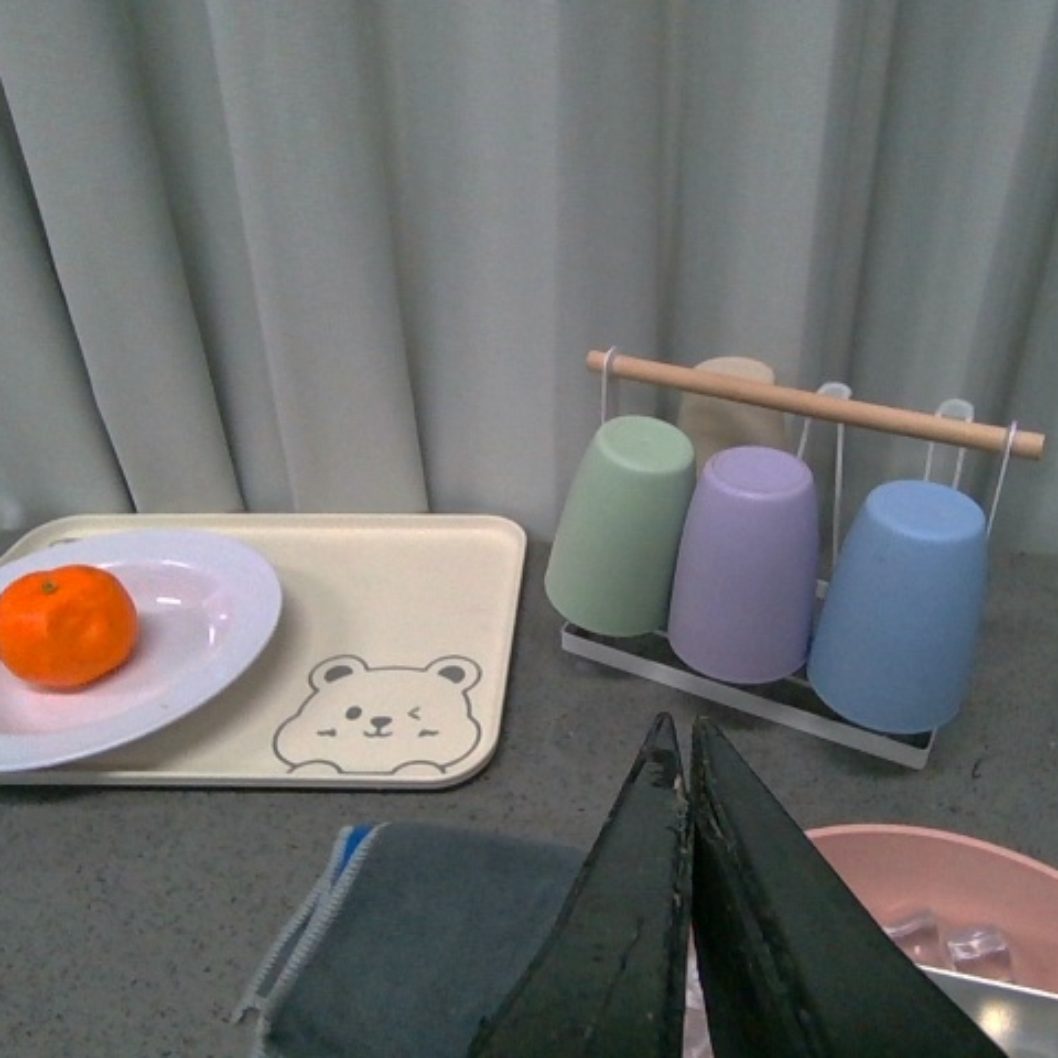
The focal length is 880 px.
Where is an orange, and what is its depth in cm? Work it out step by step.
Pixel: (65, 627)
Edge pixels: (52, 568), (76, 687)
Apparent size = sqrt((76 - 52)^2 + (687 - 568)^2) = 121 px
Physical size: about 7.3 cm
Depth = focal length * physical size / apparent size = 880 * 7.3 / 121 = 53.1 cm
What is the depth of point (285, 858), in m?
0.43
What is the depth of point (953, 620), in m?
0.40
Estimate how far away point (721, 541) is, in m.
0.43
